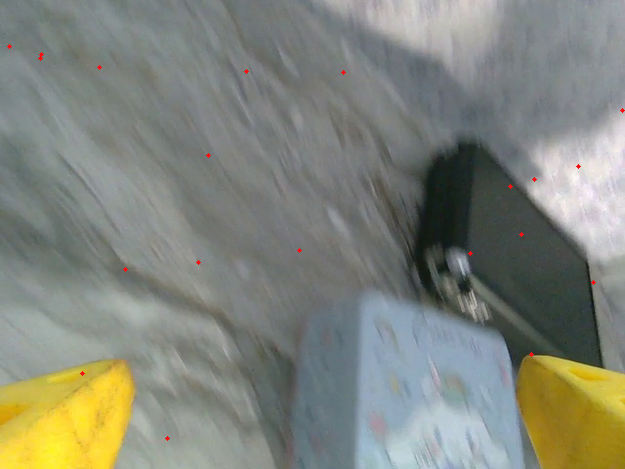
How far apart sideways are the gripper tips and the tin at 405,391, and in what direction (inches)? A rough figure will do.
2 in right to line up with the tin at 405,391.

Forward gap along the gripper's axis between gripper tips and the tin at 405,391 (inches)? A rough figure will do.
4 in or so.

